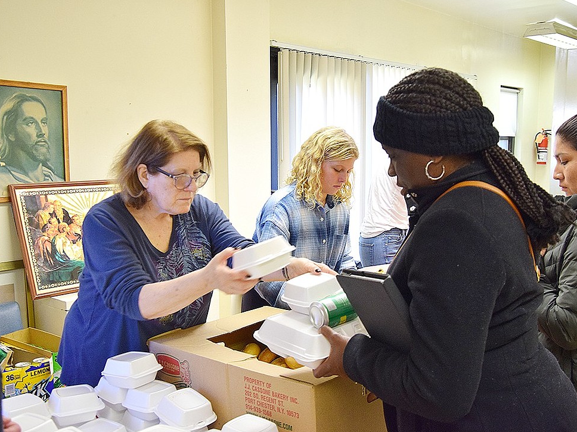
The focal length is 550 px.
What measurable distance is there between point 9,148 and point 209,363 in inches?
83.0

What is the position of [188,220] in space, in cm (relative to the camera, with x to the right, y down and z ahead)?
(-34, 1, 187)

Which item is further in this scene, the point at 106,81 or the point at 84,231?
the point at 106,81

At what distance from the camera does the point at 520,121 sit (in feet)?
24.7

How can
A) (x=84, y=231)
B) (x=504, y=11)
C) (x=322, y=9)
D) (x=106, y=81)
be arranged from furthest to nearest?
1. (x=504, y=11)
2. (x=322, y=9)
3. (x=106, y=81)
4. (x=84, y=231)

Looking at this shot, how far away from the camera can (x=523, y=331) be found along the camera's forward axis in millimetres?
1102

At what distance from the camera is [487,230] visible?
1011 mm

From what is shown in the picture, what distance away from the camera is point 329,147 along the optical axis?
107 inches

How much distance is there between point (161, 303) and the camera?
152cm

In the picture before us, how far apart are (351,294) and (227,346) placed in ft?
2.29

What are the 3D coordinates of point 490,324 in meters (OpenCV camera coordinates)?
(0.39, 0.21, 1.06)

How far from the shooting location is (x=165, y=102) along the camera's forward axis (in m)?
3.72

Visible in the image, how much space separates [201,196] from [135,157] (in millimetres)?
323

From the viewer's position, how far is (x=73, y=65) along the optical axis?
323cm

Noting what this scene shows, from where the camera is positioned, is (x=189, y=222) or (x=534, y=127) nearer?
(x=189, y=222)

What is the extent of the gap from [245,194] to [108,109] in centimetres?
111

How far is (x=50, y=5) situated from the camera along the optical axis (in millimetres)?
3116

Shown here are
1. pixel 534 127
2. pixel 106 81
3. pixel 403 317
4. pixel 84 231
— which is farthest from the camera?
pixel 534 127

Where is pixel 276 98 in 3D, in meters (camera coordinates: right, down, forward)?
(-0.10, -0.94, 4.41)

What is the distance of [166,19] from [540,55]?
20.1ft

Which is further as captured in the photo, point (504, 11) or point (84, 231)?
point (504, 11)

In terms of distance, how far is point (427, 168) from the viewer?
3.65ft

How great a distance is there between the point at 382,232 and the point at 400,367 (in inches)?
122
